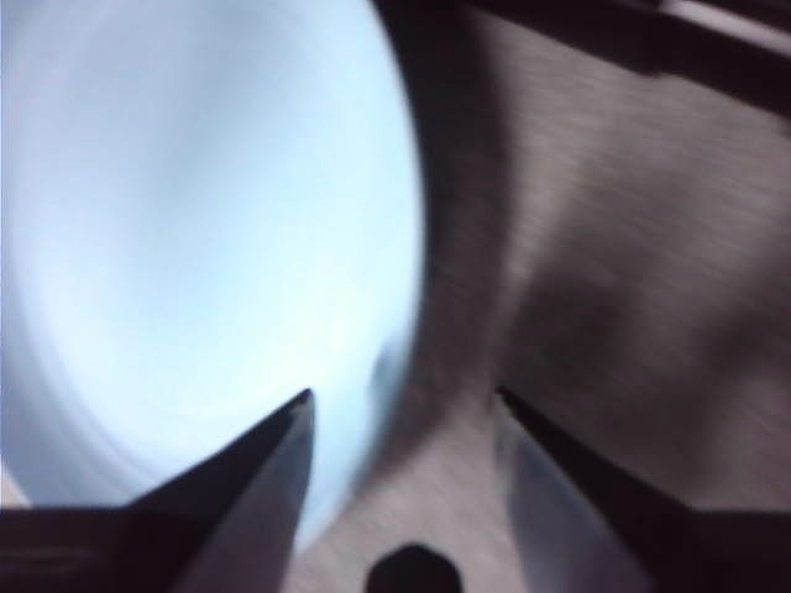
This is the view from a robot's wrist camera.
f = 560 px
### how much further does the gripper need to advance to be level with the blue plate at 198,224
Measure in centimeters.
5.1

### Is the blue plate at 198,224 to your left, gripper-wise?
Yes.

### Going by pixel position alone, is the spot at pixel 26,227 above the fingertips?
Yes.

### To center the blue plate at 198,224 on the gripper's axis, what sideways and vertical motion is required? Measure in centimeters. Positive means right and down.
-6.3, -3.1

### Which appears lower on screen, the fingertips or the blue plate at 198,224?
The fingertips.

